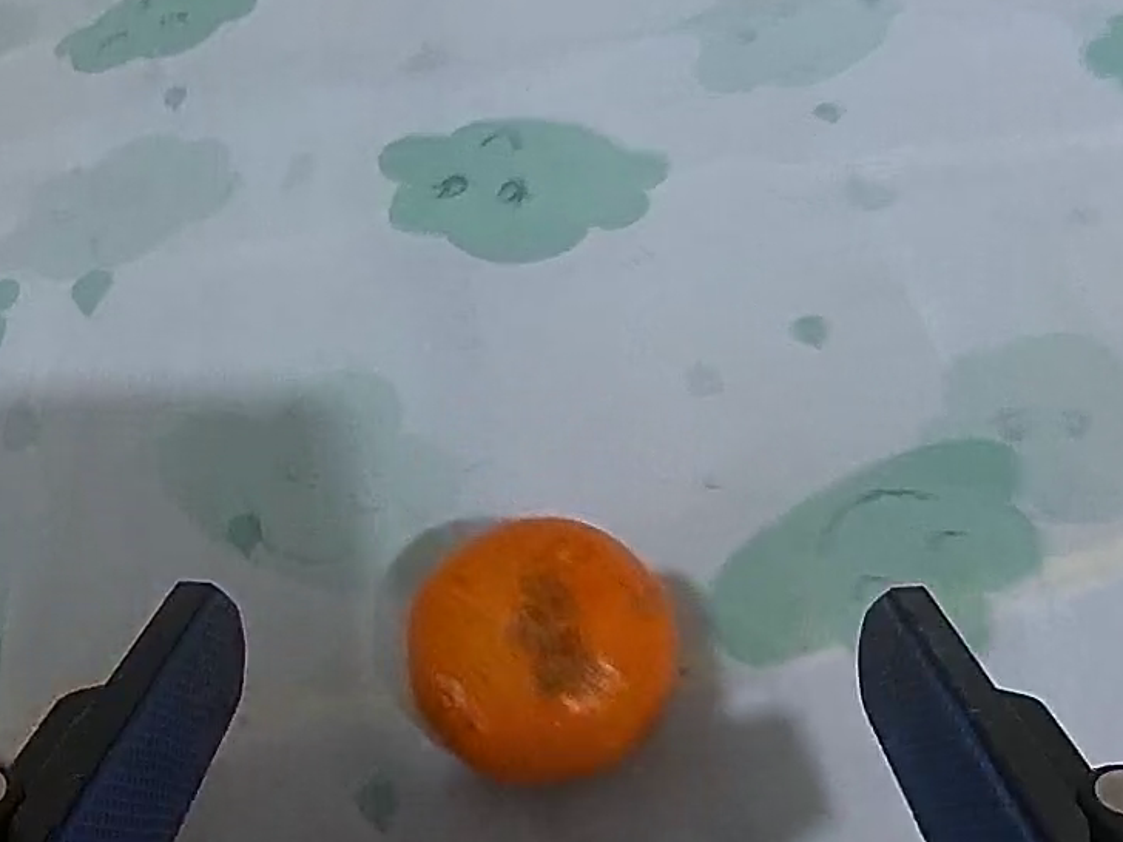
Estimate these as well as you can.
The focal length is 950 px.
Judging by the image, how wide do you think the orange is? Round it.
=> 4 cm
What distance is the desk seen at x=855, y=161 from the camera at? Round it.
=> 22 cm
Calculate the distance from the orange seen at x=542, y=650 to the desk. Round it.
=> 14 cm
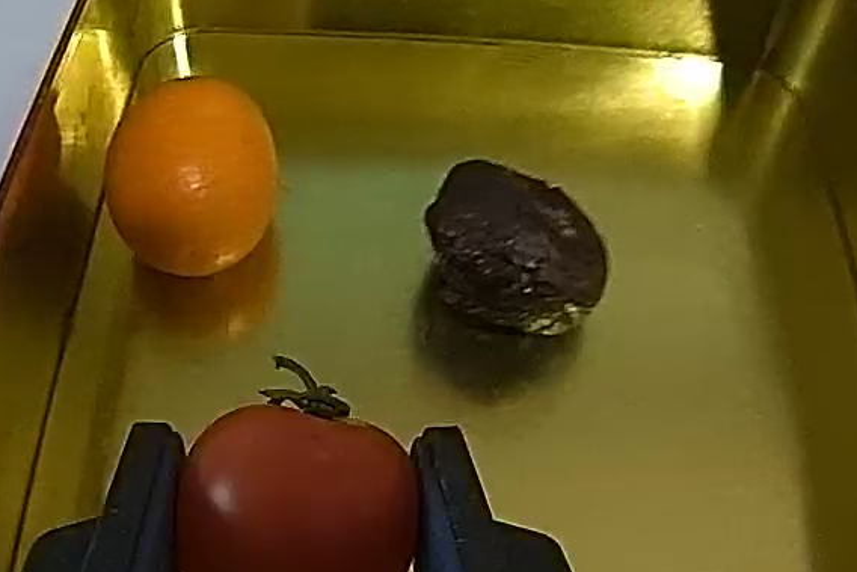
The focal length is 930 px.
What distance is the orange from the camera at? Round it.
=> 17 cm
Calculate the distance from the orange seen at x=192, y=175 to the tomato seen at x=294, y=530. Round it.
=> 9 cm
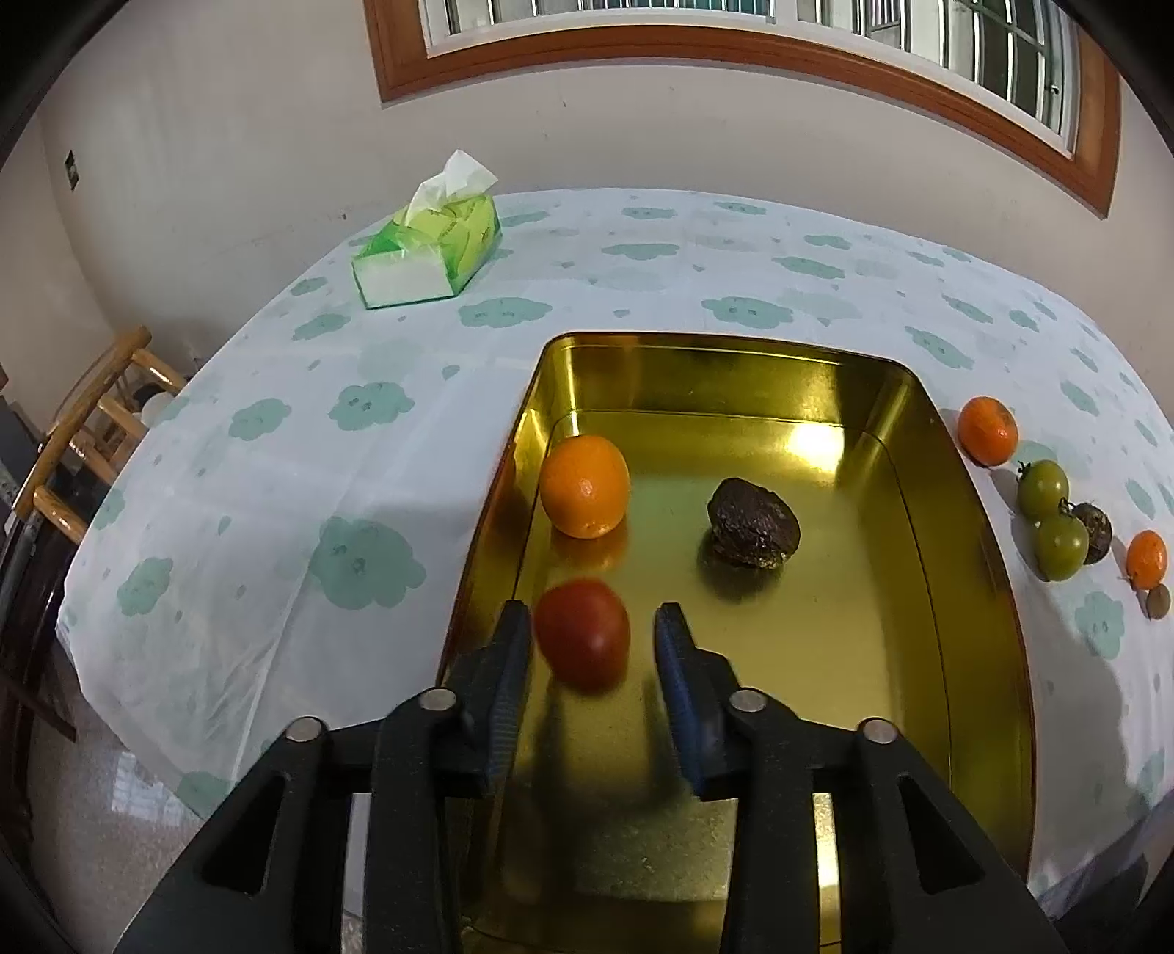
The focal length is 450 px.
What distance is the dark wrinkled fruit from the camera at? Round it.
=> 15 cm
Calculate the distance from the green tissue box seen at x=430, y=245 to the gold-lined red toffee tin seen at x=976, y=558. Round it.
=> 39 cm
